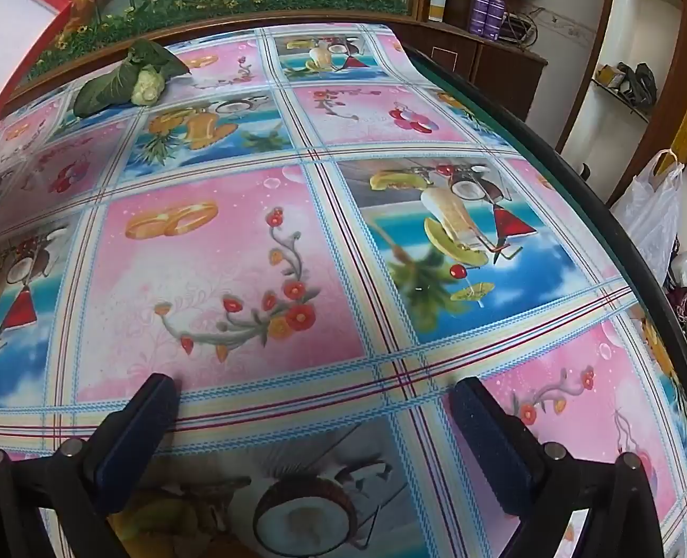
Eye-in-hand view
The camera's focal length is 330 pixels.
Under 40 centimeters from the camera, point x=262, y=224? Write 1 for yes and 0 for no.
1

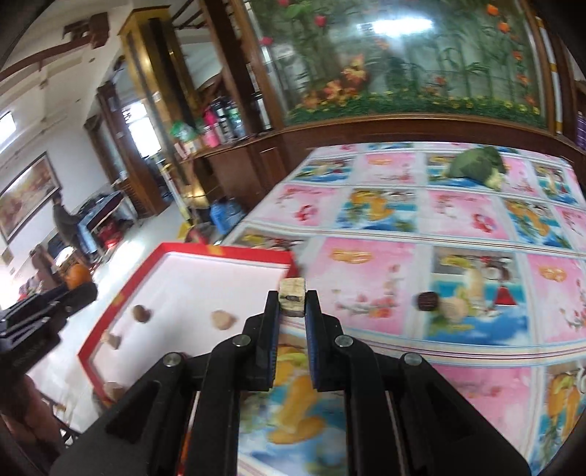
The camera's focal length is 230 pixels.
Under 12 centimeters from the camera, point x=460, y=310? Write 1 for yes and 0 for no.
0

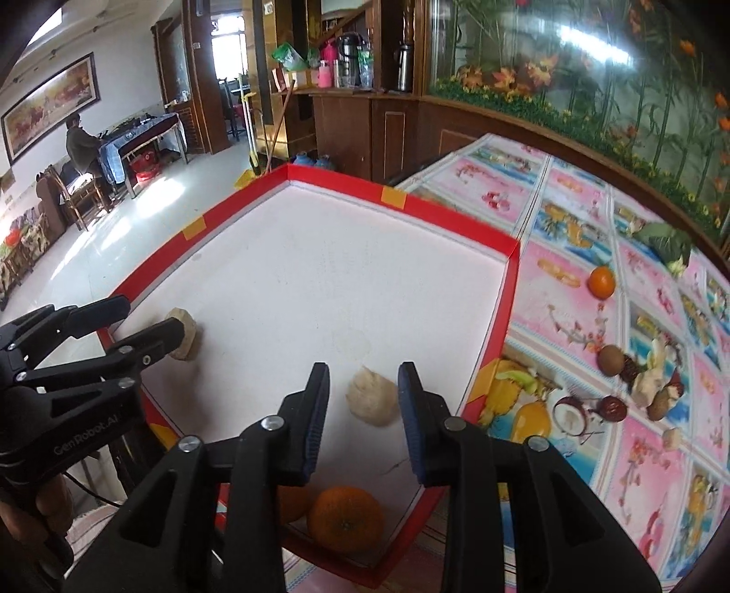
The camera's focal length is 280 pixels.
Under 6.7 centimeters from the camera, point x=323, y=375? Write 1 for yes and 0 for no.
0

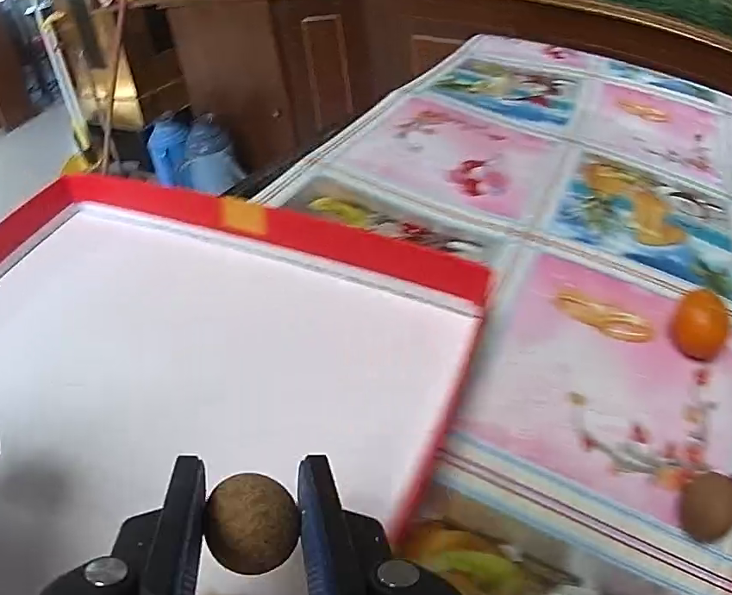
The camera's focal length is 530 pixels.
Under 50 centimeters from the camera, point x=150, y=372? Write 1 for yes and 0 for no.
1

